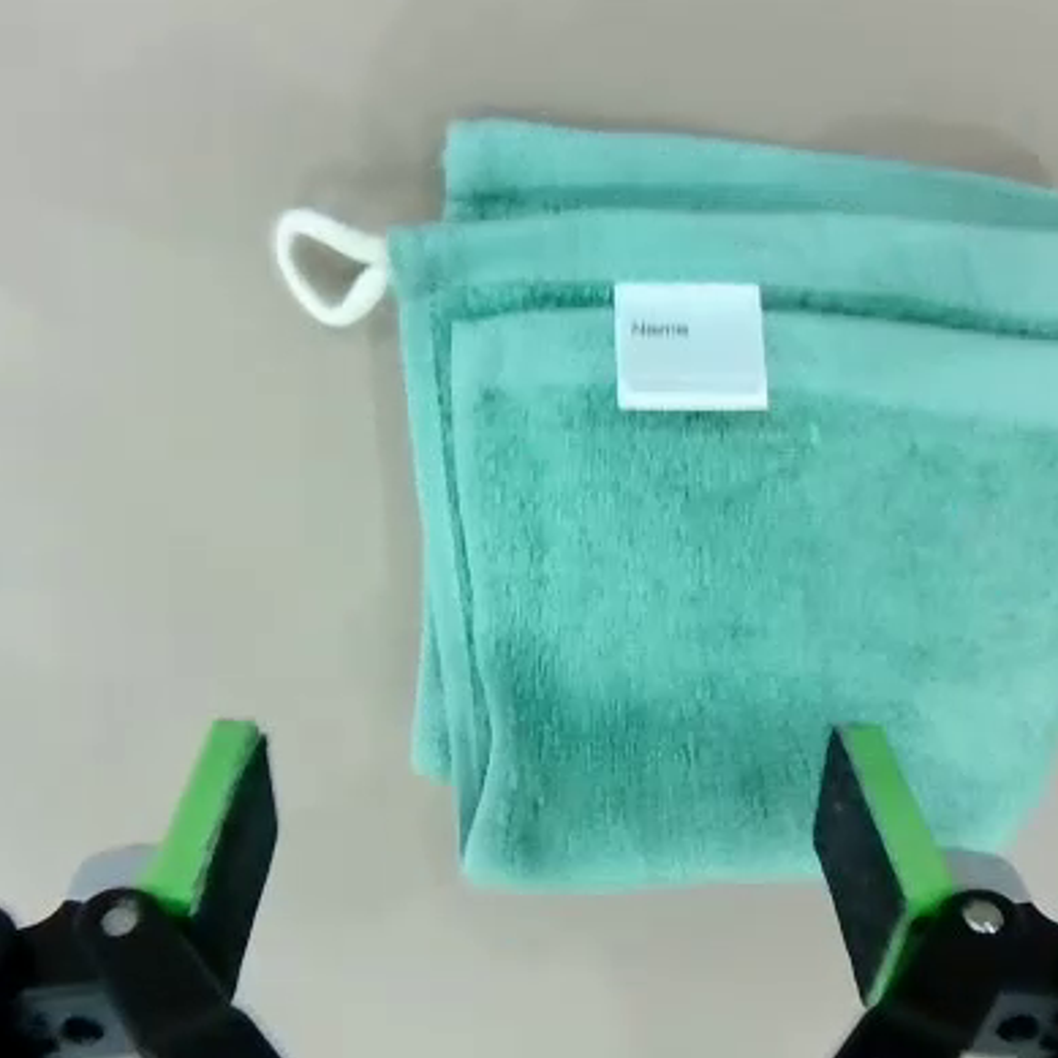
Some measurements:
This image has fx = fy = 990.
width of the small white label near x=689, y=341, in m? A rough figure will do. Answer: 0.03
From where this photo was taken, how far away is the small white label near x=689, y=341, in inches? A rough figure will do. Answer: 8
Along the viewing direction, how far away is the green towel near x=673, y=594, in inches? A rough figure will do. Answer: 9
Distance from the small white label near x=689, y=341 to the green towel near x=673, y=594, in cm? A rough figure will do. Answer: 6
